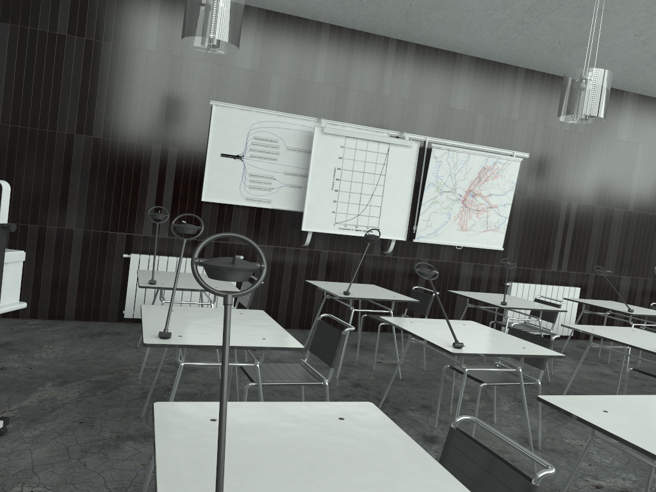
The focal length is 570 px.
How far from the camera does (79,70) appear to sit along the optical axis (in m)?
5.25

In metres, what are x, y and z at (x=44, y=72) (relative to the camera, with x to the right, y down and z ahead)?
(-2.58, -1.58, 5.16)

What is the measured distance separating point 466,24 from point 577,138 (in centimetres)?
223

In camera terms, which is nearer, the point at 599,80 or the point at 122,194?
the point at 599,80

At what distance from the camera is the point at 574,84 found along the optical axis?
14.6 feet

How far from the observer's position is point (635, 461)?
3.40 m

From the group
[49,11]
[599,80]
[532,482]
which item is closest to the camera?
[532,482]

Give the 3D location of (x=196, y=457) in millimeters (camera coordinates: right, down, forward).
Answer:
(-312, 505, 1355)

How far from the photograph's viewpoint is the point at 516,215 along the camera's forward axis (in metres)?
6.90

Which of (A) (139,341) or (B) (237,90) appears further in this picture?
(B) (237,90)

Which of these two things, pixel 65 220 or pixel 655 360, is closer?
pixel 65 220

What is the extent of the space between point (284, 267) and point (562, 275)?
3.64 metres

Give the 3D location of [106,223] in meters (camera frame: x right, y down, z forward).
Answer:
(-2.12, -0.21, 5.41)

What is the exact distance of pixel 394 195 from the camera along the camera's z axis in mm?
6113

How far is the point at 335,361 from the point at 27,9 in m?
4.43

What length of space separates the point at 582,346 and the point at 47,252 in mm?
6080

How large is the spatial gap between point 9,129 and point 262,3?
2.67 metres

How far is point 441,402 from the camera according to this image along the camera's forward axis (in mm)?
4135

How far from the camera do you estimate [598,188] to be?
23.8 feet

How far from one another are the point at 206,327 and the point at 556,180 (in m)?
5.62

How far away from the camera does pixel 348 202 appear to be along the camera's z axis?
5.95 m

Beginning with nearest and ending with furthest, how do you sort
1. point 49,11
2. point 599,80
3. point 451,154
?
point 599,80
point 49,11
point 451,154

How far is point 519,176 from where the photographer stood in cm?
687
